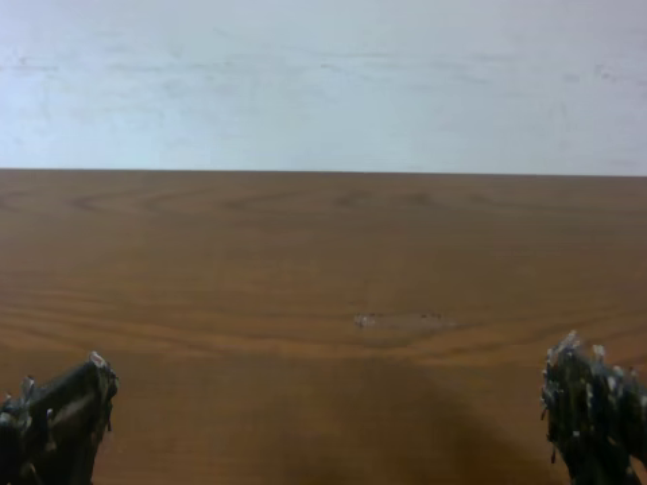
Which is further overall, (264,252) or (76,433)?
(264,252)

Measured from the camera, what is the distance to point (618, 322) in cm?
35.4

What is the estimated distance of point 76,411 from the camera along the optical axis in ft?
0.270

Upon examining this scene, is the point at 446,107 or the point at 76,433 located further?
the point at 446,107

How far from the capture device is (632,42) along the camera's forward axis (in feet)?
1.700

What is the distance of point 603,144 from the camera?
0.580m

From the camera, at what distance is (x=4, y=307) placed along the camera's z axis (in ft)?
1.215

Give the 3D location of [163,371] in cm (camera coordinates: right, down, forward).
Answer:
(-11.5, 9.2, 31.2)

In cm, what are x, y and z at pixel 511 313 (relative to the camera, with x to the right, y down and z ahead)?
(15.6, 5.9, 36.6)

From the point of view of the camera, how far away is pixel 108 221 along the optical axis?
49.7 cm

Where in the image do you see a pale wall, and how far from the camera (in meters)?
[321, 68], 0.547 meters

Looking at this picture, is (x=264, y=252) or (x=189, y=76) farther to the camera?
(x=189, y=76)

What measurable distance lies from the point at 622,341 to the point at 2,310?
19.90 inches

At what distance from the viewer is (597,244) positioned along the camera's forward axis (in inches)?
17.92

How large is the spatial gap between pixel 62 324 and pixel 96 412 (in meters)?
0.312

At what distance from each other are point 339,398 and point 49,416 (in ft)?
0.780

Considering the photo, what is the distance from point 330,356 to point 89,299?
8.67 inches

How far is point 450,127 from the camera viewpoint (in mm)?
577
